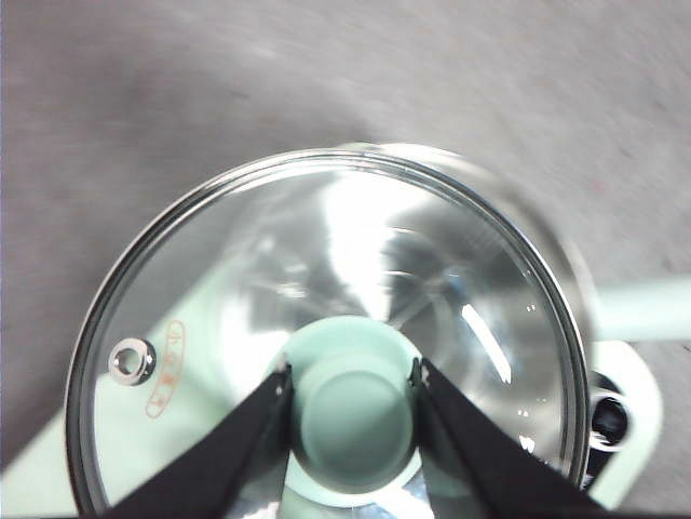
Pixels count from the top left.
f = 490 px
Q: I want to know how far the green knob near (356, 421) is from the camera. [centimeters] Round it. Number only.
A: 10
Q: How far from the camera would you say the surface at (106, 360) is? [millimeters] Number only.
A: 142
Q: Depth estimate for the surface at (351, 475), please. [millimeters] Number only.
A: 101
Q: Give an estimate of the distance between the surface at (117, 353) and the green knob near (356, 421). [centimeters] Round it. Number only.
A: 8
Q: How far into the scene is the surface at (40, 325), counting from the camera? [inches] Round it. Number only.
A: 12
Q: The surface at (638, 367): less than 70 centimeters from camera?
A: Yes
